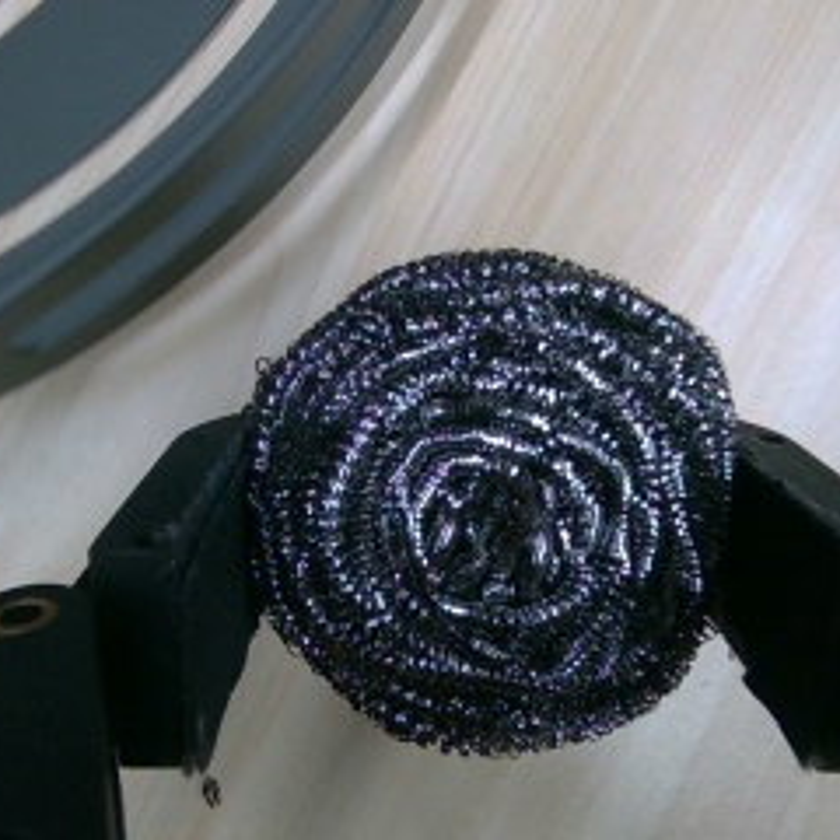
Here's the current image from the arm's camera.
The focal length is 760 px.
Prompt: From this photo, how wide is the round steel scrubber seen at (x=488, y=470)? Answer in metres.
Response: 0.053 metres.

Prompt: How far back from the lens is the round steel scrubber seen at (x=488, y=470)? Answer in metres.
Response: 0.082 metres.

